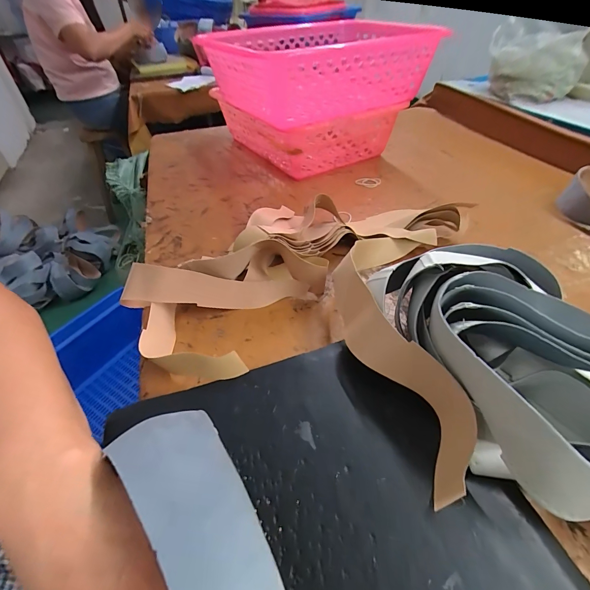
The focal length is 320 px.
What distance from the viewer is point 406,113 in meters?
0.96

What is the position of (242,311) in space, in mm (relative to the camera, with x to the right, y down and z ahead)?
(-68, 22, 423)

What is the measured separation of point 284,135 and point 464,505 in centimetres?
61.7

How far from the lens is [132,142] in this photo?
1243 millimetres

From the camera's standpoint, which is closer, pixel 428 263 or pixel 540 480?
pixel 540 480

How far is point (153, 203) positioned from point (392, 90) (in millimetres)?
517

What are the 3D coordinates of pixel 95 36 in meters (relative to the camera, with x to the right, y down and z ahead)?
(-0.780, -1.010, 1.255)

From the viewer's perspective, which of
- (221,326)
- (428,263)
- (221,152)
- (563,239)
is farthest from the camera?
(221,152)

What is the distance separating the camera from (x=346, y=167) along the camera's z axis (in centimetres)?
71.6

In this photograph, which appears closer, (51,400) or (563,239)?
(51,400)

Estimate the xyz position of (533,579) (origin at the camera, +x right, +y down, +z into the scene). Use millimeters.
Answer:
(158, 189, 214)

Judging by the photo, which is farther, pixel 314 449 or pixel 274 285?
pixel 274 285

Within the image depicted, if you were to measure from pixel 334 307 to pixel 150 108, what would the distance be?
4.082 feet

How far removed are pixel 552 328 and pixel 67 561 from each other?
35.8 centimetres

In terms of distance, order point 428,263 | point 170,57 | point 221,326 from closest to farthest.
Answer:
point 428,263
point 221,326
point 170,57

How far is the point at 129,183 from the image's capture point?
2.487 feet

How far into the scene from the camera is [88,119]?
4.713 feet

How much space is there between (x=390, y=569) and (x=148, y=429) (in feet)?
0.63

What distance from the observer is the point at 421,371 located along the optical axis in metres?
0.28

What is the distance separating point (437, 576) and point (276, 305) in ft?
0.99

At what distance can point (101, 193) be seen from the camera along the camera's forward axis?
177.5cm

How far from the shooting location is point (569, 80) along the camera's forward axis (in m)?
0.72

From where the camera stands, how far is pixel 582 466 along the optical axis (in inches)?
8.12
